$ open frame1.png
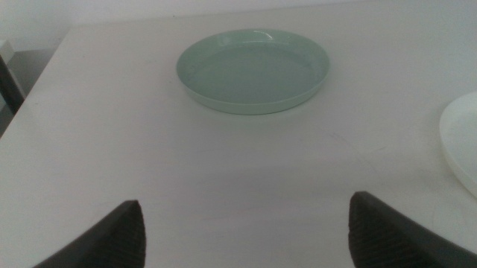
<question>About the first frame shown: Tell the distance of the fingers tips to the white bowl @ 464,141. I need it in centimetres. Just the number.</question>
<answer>27.4</answer>
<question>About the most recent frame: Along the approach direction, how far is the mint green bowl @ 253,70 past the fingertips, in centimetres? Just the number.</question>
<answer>33.2</answer>
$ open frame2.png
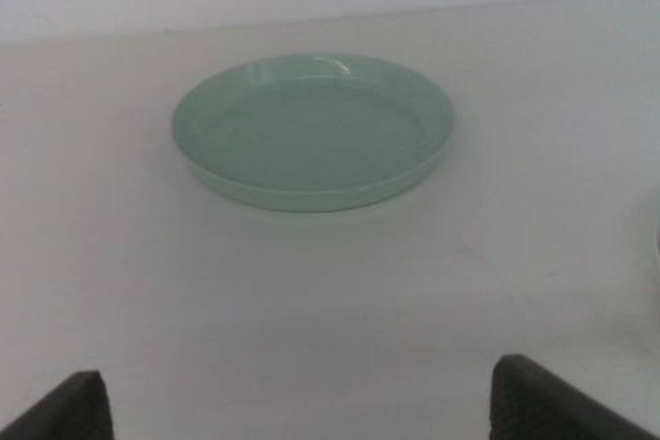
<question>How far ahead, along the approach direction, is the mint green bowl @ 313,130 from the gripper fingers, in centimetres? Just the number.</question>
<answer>33.3</answer>
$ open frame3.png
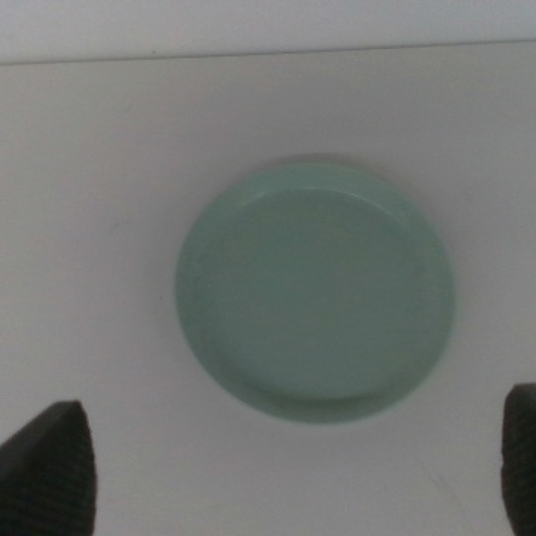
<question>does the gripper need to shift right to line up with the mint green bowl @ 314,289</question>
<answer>Yes</answer>
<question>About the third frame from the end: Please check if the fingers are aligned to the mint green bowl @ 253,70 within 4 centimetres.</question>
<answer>Yes</answer>
